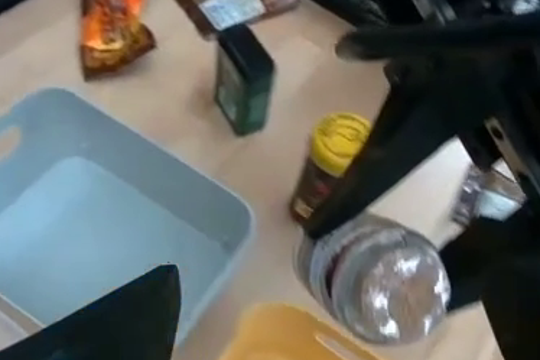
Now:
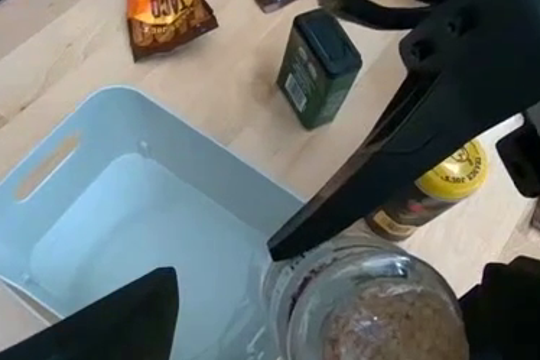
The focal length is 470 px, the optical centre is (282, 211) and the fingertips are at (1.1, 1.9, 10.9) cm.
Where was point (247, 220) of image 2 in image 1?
[179, 214]
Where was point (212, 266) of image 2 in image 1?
[145, 255]
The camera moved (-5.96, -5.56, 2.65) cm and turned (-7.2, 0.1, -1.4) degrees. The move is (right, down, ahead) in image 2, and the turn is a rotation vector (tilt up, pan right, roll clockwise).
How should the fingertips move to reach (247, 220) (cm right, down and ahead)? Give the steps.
Same point in image 1: (179, 214)
Lens distortion: small
Corrected for the turn = (179, 214) rotated by (7.2, -0.1, 1.4) degrees = (178, 152)
Parallax in x = 178 - 247 = -69 px
Pixels from centre = 178 - 282 = -104 px
Depth = (focal length · move right - pixels from centre · move ahead) / parallax = (470 · (-5.96) - (-104) · 2.65) / (-69) = (-2801.2 - (-275.6)) / (-69) = -2525.6 / (-69) = 36.6 cm
Right of the camera = (x - centre x) · depth / focal length = (247 - 282) · 36.6 / 470 = -2.7 cm
Down from the camera = (y - centre y) · depth / focal length = (220 - 211) · 36.6 / 470 = 0.7 cm
Offset = (right, down, depth) - fingertips = (-2.7, 0.7, 36.6) - (1.1, 1.9, 10.9) = (-3.8, -1.2, 25.7) cm
Is that point where the fingertips would close? no
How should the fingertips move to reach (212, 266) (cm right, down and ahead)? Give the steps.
Same point in image 1: (145, 255)
Lens distortion: small
Corrected for the turn = (145, 255) rotated by (7.2, -0.1, 1.4) degrees = (144, 192)
Parallax in y = 192 - 266 = -74 px
Pixels from centre = 192 - 211 = -19 px
Depth = (focal length · move down - pixels from centre · move ahead) / parallax = (470 · (-5.56) - (-19) · 2.65) / (-74) = (-2613.2 - (-50.35)) / (-74) = -2562.85 / (-74) = 34.6 cm
Right of the camera = (x - centre x) · depth / focal length = (212 - 282) · 34.6 / 470 = -5.2 cm
Down from the camera = (y - centre y) · depth / focal length = (266 - 211) · 34.6 / 470 = 4.0 cm
Offset = (right, down, depth) - fingertips = (-5.2, 4.0, 34.6) - (1.1, 1.9, 10.9) = (-6.3, 2.1, 23.7) cm
Is that point where the fingertips would close? no
